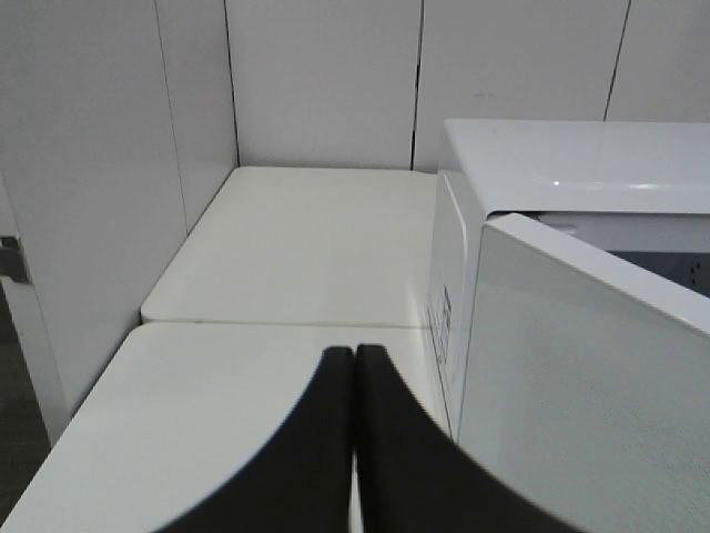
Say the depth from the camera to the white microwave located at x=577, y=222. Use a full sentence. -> The z-distance from the camera to the white microwave located at x=577, y=222 is 14.4 inches.
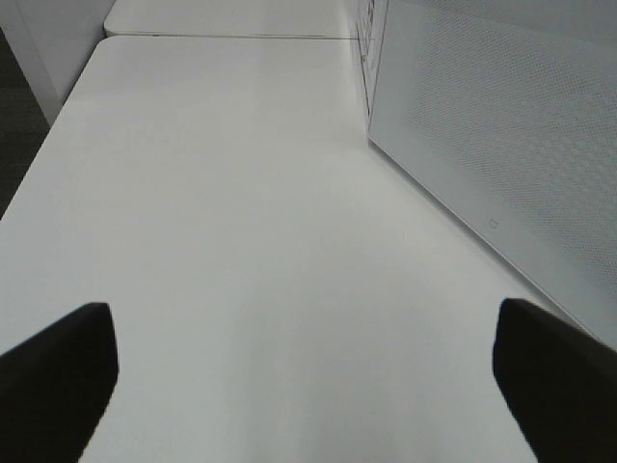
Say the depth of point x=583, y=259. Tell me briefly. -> The z-distance from the camera to point x=583, y=259 is 13.7 inches.
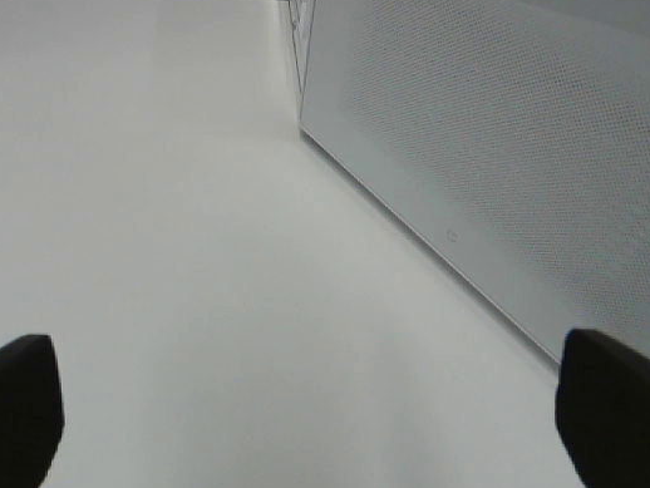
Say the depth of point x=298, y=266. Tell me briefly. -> The z-distance from the camera to point x=298, y=266 is 17.5 inches.
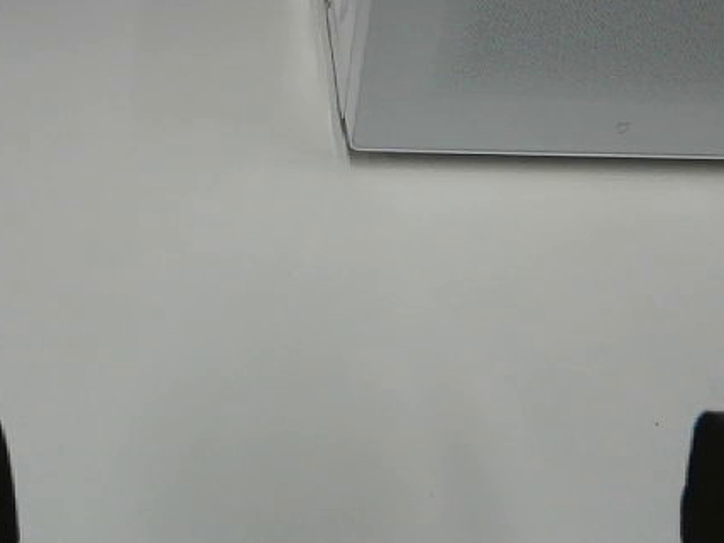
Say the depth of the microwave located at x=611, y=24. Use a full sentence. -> The z-distance from the camera to the microwave located at x=611, y=24 is 18.1 inches.
